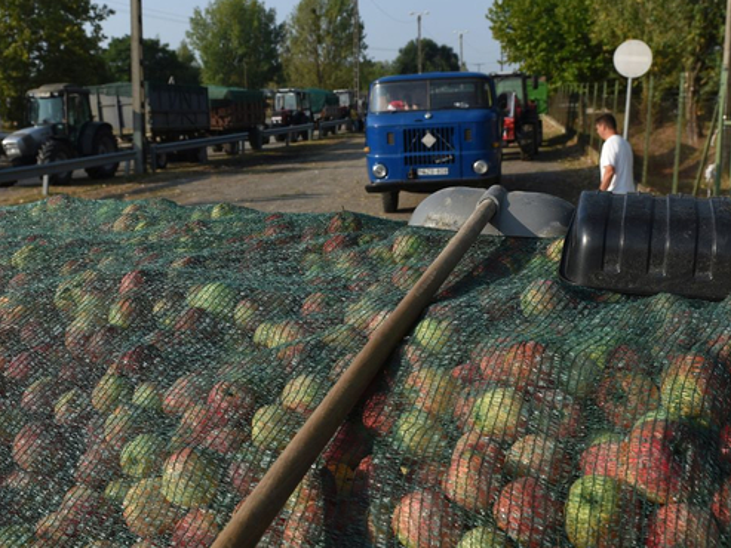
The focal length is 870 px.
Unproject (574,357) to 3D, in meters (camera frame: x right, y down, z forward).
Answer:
(0.56, 0.22, 2.31)

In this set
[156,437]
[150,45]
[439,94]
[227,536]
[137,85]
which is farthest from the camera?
[150,45]

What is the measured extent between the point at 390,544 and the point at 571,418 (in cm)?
56

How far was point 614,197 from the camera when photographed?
3.17 m

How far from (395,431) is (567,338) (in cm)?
57

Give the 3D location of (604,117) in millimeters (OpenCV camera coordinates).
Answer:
(2698, -1767, 9764)

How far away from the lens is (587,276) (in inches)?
117

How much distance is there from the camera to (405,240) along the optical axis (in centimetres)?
334

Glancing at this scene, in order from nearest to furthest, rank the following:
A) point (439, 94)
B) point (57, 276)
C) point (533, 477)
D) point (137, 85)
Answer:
point (533, 477) < point (57, 276) < point (439, 94) < point (137, 85)

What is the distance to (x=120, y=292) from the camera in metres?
3.17

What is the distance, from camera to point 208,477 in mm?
2340

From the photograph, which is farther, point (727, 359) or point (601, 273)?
point (601, 273)

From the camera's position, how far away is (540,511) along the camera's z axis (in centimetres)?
205

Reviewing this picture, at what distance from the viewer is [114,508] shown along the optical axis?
7.96 feet

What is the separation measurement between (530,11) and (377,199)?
77.6ft

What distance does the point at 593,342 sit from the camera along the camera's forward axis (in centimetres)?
239

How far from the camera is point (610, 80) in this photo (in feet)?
115

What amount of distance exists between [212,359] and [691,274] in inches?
63.3

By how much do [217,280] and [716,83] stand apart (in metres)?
23.2

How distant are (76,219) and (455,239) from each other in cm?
249

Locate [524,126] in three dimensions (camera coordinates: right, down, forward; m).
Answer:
(4.60, -4.27, 25.05)

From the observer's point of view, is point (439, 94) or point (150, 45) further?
point (150, 45)

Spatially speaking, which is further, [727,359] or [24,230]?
[24,230]
